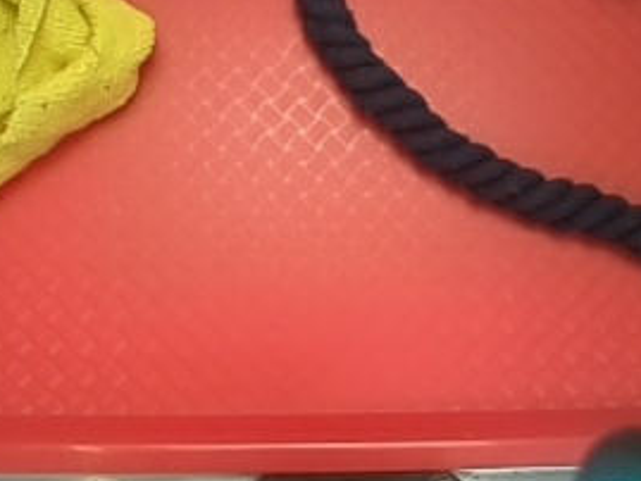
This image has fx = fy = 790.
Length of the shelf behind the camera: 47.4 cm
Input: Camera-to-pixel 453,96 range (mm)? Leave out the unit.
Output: 296
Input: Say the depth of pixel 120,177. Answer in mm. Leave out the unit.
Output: 286
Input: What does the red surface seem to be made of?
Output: It seems to be made of textured plastic.
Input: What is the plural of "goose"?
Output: Geese
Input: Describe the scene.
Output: A shiny red tray with a woven-looking texture fills most of the view. A crumpled yellow cloth lies at the upper left, and a dark twisted rope curves across the upper right. Part of a blurry teal object shows at the bottom right corner.
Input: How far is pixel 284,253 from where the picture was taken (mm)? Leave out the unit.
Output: 287
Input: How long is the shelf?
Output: 47.4 cm
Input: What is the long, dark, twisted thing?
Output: A piece of rope
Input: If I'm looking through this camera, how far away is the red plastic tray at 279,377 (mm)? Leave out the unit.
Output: 284
